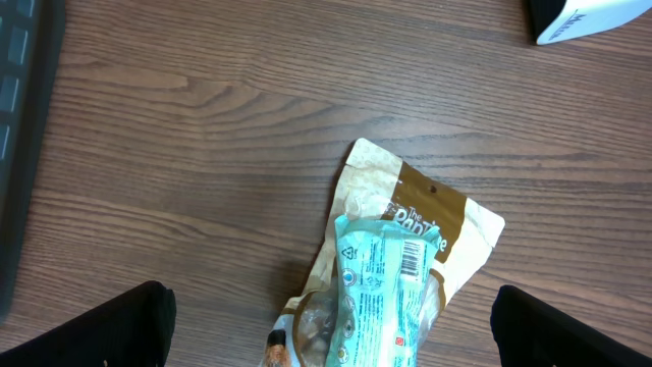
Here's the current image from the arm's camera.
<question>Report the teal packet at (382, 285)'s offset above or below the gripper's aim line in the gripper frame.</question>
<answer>It's 3.9 inches down in the gripper's frame.</answer>
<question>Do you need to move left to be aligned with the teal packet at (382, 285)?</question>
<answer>no</answer>
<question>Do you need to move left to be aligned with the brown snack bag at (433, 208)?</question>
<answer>no</answer>
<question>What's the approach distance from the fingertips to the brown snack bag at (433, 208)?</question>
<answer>Looks like 6.3 inches.</answer>
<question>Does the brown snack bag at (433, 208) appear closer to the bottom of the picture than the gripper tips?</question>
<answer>No.</answer>
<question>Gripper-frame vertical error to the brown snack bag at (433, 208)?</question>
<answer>It's 2.5 inches down in the gripper's frame.</answer>
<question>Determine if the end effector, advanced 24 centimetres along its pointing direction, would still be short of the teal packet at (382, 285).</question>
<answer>no</answer>
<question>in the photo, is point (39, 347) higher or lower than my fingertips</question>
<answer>Point (39, 347) is lower in the photo.</answer>
